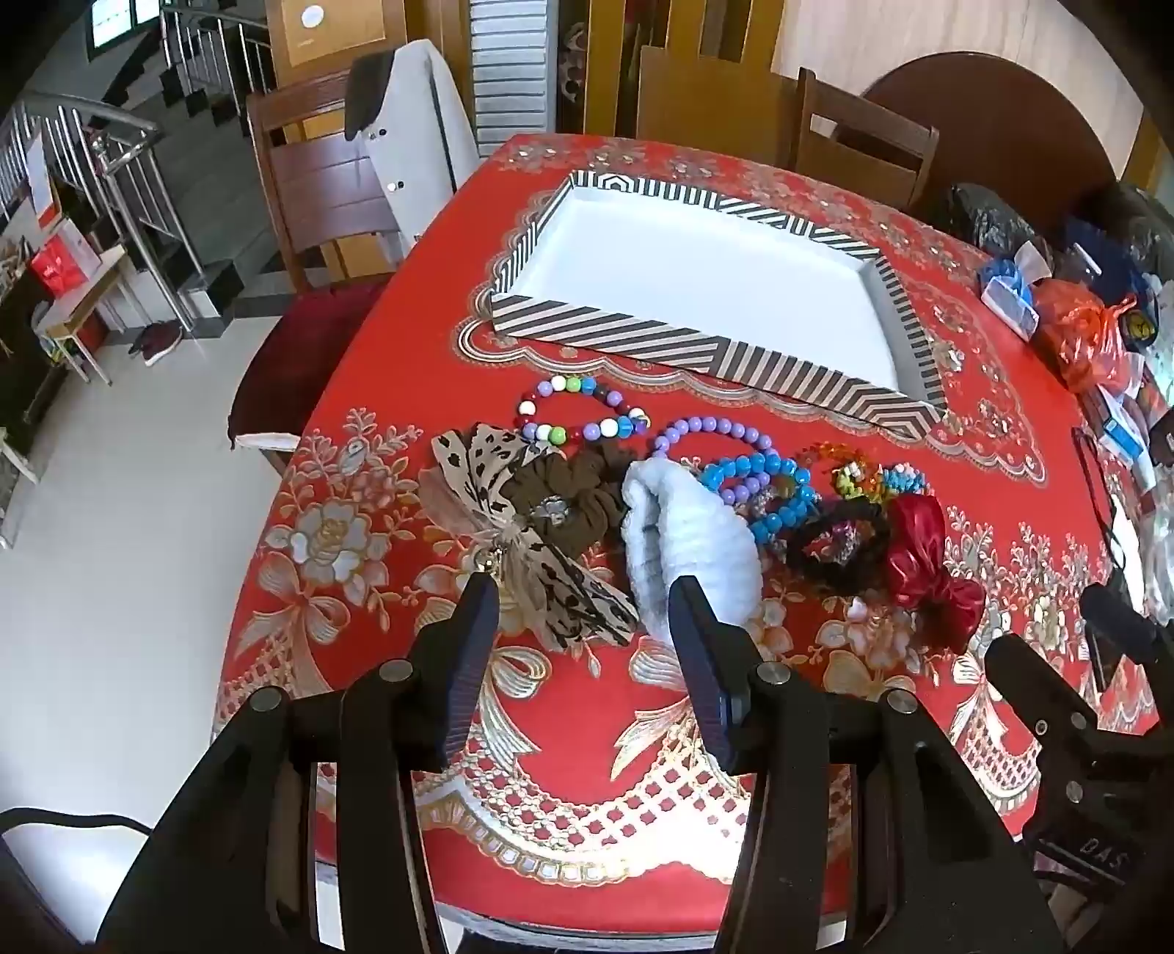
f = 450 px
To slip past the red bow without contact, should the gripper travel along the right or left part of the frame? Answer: Left
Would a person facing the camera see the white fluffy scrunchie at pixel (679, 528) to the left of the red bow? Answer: No
